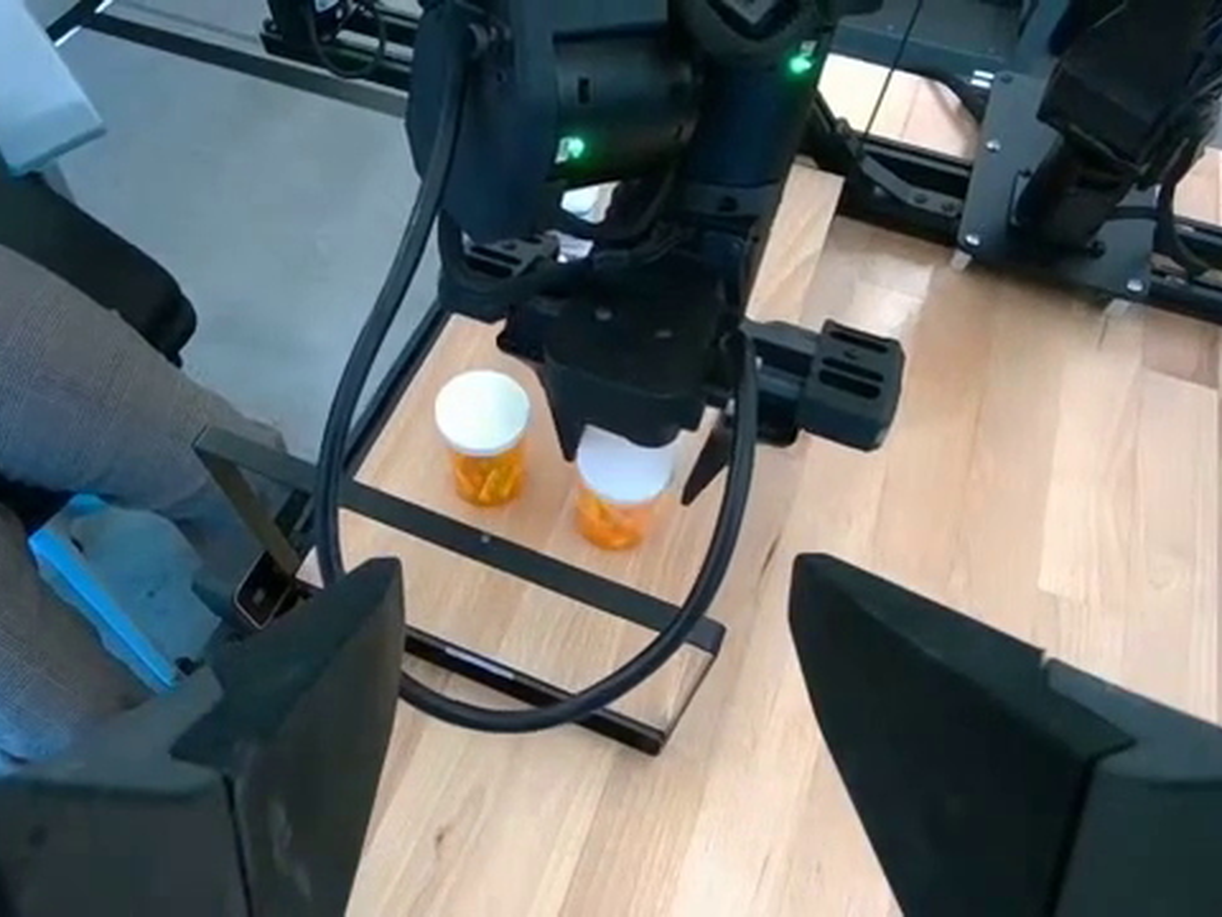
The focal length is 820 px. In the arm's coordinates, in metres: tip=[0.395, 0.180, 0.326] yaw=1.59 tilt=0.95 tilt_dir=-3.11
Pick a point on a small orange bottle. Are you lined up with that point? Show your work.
Small orange bottle: at (482, 406)
Spot straight below the gripper: (576, 876)
Error right in the image ≈ -0.041 m
Error up in the image ≈ 0.188 m
Image right, in the arm's axes = (cos(yaw), sin(yaw)) = (cos(1.59), sin(1.59)) = (-0.019, 1.000)
Image up, in the arm's axes = (-sin(yaw), cos(yaw)) = (-1.000, -0.019)
Move = error right × image right + error up × image up = -0.041 × (-0.019, 1.000) + 0.188 × (-1.000, -0.019) = (-0.187, -0.045) m
Goal = tip + move = (0.395, 0.180) + (-0.187, -0.045) = (0.208, 0.135) m
Distance to move = √((-0.187)² + (-0.045)²) = 0.192 m
Lined up (within 0.02 m)? 0.192 ≥ 0.02, so no
